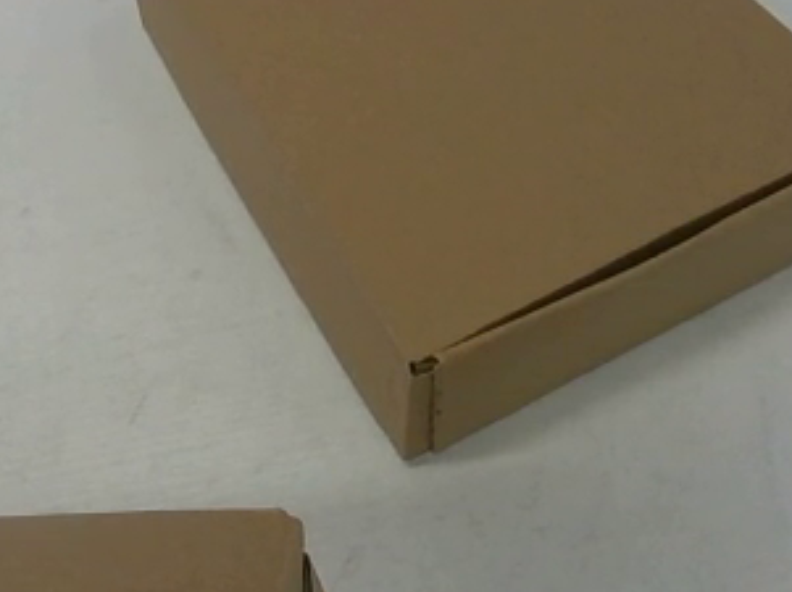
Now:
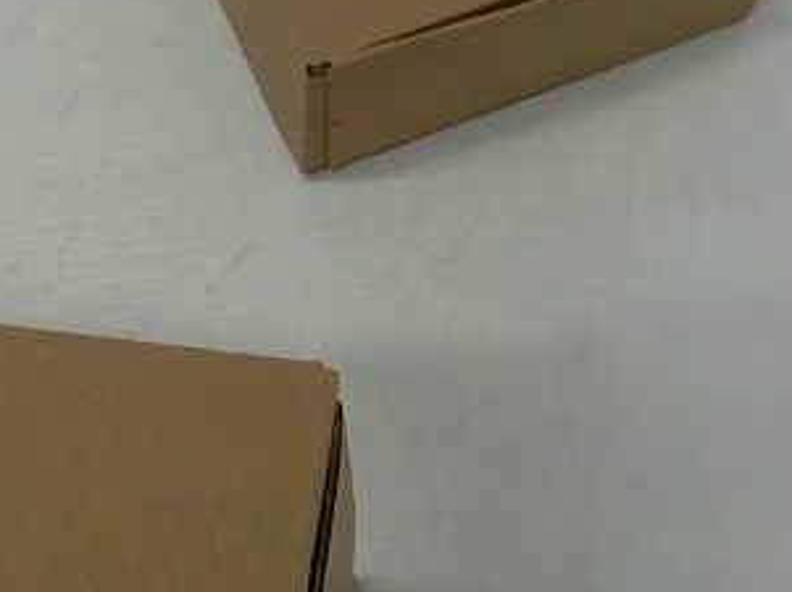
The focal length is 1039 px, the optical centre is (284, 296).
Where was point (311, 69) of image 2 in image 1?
[415, 366]
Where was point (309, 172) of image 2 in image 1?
[410, 457]
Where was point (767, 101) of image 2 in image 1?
out of view
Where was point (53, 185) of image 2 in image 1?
[133, 499]
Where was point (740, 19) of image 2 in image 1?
out of view
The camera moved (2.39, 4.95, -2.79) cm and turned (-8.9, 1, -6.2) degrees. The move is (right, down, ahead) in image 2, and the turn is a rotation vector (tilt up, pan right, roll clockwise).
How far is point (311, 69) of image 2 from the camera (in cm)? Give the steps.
In image 1: (415, 366)
Lens distortion: small
Corrected for the turn = (415, 366) rotated by (8.9, -1, 6.2) degrees = (397, 217)
Parallax in y = 217 - 69 = 148 px
Pixels from centre = 217 - 296 = -79 px
Depth = (focal length * move down - pixels from centre * move ahead) / parallax = (1039 * 4.95 - (-79) * (-2.79)) / 148 = (5143.05 - 220.41) / 148 = 4922.64 / 148 = 33.3 cm
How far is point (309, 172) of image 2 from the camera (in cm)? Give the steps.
In image 1: (410, 457)
Lens distortion: small
Corrected for the turn = (410, 457) rotated by (8.9, -1, 6.2) degrees = (381, 306)
Parallax in y = 306 - 172 = 134 px
Pixels from centre = 306 - 296 = 10 px
Depth = (focal length * move down - pixels from centre * move ahead) / parallax = (1039 * 4.95 - 10 * (-2.79)) / 134 = (5143.05 - (-27.9)) / 134 = 5170.95 / 134 = 38.6 cm
